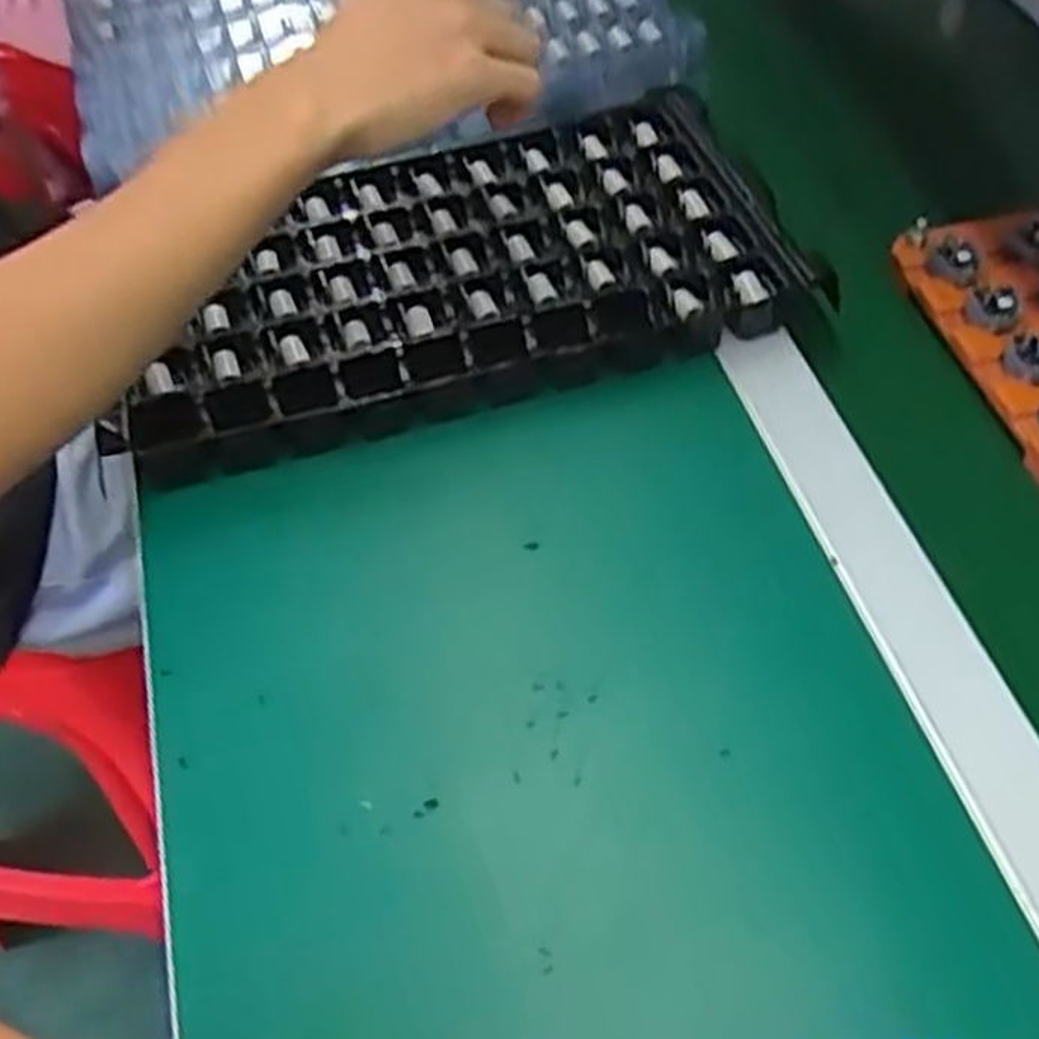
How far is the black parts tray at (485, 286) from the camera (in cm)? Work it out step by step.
Edge pixels: (132, 455), (832, 271)
Actual size ~ 38.2 cm
Size in the image = sqrt((832 - 132)**2 + (455 - 271)**2) = 724 px
Focal length ~ 1160 px
Distance from the camera = focal length * actual size / size in the image = 1160 * 38.2 / 724 = 61.2 cm
